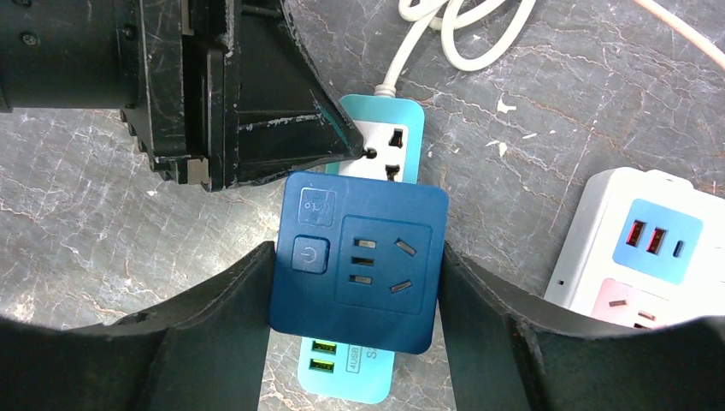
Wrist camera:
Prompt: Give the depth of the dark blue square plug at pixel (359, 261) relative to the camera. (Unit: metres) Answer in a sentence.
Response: In camera coordinates, the dark blue square plug at pixel (359, 261) has a depth of 0.129 m.

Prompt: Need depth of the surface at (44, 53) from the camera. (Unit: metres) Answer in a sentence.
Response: The surface at (44, 53) has a depth from the camera of 0.099 m.

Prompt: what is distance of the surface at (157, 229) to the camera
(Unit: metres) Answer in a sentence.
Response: The depth of the surface at (157, 229) is 0.236 m.

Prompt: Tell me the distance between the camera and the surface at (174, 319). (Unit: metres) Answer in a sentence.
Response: Relative to the camera, the surface at (174, 319) sits at a depth of 0.073 m.

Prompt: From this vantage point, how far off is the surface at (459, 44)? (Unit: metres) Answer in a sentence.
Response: Measured from the camera, the surface at (459, 44) is 0.224 m away.

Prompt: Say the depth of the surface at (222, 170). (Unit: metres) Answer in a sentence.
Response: Seen from the camera, the surface at (222, 170) lies at a depth of 0.129 m.

